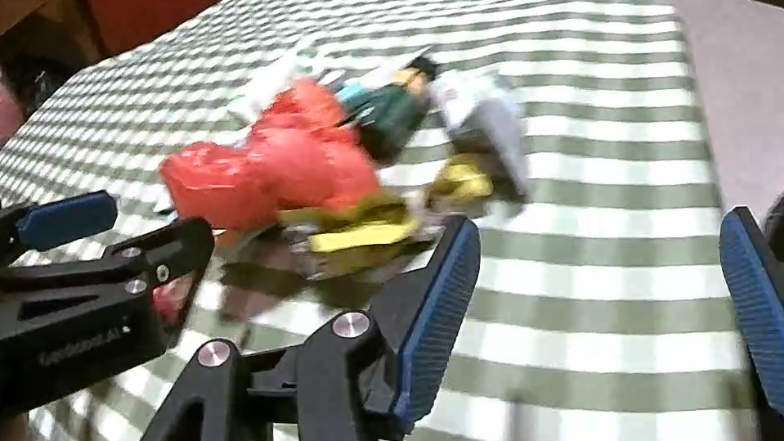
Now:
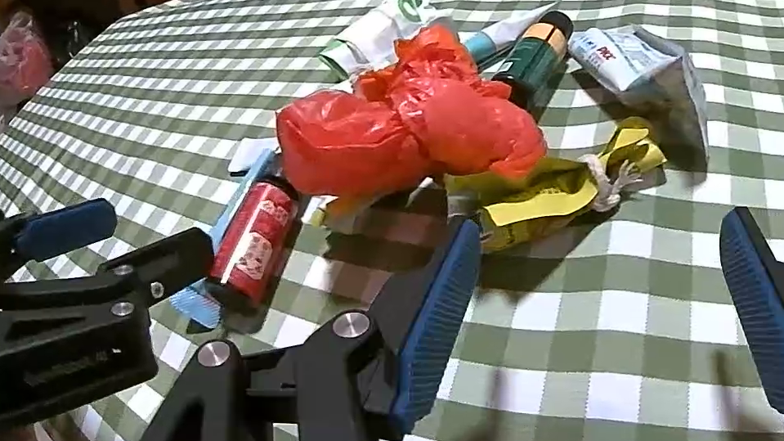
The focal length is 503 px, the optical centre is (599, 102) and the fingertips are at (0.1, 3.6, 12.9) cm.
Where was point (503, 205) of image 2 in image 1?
[330, 235]
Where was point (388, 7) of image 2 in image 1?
[287, 60]
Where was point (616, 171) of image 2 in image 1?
[436, 204]
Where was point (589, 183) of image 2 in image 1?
[410, 216]
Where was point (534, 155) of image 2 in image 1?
[363, 192]
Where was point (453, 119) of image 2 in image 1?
[290, 162]
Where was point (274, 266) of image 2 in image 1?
[190, 292]
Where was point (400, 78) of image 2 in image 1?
[257, 128]
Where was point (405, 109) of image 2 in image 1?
[254, 155]
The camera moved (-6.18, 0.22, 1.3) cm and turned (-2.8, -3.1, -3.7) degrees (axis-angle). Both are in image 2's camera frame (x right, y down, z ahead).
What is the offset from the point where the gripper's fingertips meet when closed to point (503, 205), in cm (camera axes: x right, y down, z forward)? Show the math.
In image 1: (330, 235)
Lens distortion: too large to triangulate
Depth by eye ~ 16.0 cm
Right of the camera ~ -3.2 cm
Down from the camera ~ 3.4 cm
Offset = (right, down, depth) - fingertips = (-3.2, 3.4, 16.0) - (0.1, 3.6, 12.9) = (-3.3, -0.2, 3.1) cm
If I closed now, would that point be between the fingertips? no
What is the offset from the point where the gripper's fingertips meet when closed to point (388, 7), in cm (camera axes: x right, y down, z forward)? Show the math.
In image 1: (287, 60)
Lens distortion: too large to triangulate
Depth by eye ~ 28.5 cm
Right of the camera ~ -12.9 cm
Down from the camera ~ -5.8 cm
Offset = (right, down, depth) - fingertips = (-12.9, -5.8, 28.5) - (0.1, 3.6, 12.9) = (-13.0, -9.4, 15.6) cm
If I closed now, would that point be between the fingertips? no
